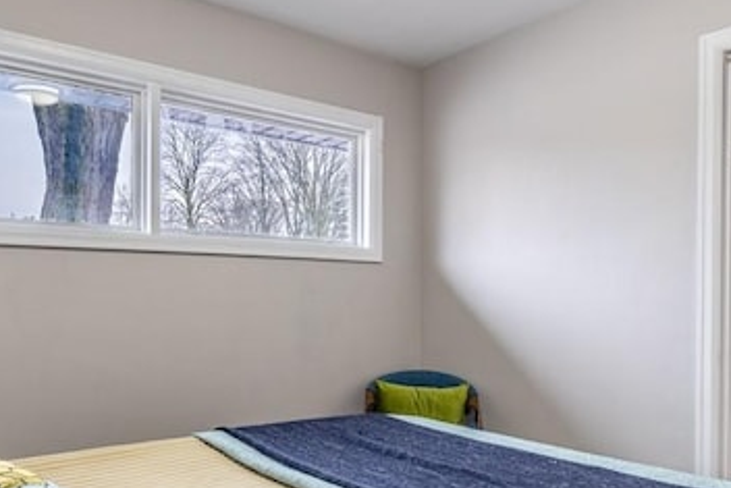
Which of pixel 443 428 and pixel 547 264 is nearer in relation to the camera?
pixel 443 428

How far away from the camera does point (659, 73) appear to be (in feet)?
9.31

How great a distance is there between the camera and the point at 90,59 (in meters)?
2.63

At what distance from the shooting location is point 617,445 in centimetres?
277

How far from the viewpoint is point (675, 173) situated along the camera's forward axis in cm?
273

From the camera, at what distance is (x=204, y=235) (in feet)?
9.58

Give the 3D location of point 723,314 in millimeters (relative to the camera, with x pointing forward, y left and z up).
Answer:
(2532, -1412, -293)

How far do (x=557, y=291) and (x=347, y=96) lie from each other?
1.54 m

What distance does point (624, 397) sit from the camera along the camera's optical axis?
278cm

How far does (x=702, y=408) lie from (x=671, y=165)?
1013mm

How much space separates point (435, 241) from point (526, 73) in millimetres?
1020

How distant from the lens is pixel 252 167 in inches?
128

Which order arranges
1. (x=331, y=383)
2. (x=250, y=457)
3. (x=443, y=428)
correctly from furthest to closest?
(x=331, y=383)
(x=443, y=428)
(x=250, y=457)

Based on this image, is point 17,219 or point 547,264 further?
point 547,264

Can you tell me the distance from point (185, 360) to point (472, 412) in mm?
1567

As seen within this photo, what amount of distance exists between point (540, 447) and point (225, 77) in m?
2.19

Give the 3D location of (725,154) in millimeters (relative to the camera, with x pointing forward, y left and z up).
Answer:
(2615, -1421, 337)

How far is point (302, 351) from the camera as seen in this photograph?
125 inches

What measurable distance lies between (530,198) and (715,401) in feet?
4.18

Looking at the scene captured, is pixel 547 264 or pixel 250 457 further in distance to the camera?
pixel 547 264

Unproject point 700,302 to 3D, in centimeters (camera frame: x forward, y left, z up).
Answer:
(257, -134, -25)

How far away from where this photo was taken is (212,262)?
2915 millimetres

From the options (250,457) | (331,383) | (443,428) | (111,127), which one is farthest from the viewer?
(331,383)
